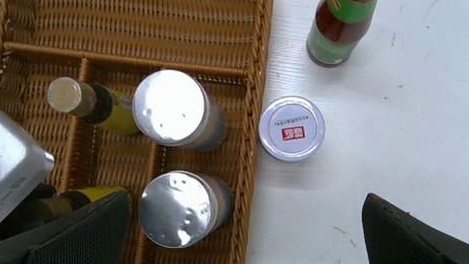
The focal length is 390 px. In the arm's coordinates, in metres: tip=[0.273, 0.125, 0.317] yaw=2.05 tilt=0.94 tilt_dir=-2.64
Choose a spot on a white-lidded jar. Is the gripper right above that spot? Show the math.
White-lidded jar: pixel (174, 111)
Spot straight below the gripper: (265, 187)
Gap right in the picture ~ -0.066 m
Gap up in the picture ~ 0.060 m
Picture right, in the arm's axes = (cos(yaw), sin(yaw)) = (cos(2.05), sin(2.05)) = (-0.461, 0.887)
Picture up, in the arm's axes = (-sin(yaw), cos(yaw)) = (-0.887, -0.461)
Move = gap right * picture right + gap up * picture up = -0.066 * (-0.461, 0.887) + 0.060 * (-0.887, -0.461) = (-0.023, -0.086) m
New position = tip + move = (0.273, 0.125) + (-0.023, -0.086) = (0.250, 0.039) m
Length of the move = sqrt((-0.023)**2 + (-0.086)**2) = 0.089 m
Lined up (within 0.02 m)? 0.089 >= 0.02, so no
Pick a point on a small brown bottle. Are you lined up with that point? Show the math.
Small brown bottle: pixel (103, 107)
Spot straight below the gripper: (265, 187)
Gap right in the picture ~ -0.138 m
Gap up in the picture ~ 0.069 m
Picture right, in the arm's axes = (cos(yaw), sin(yaw)) = (cos(2.05), sin(2.05)) = (-0.461, 0.887)
Picture up, in the arm's axes = (-sin(yaw), cos(yaw)) = (-0.887, -0.461)
Move = gap right * picture right + gap up * picture up = -0.138 * (-0.461, 0.887) + 0.069 * (-0.887, -0.461) = (0.002, -0.154) m
New position = tip + move = (0.273, 0.125) + (0.002, -0.154) = (0.275, -0.029) m
Length of the move = sqrt(0.002**2 + (-0.154)**2) = 0.154 m
Lined up (within 0.02 m)? 0.154 >= 0.02, so no
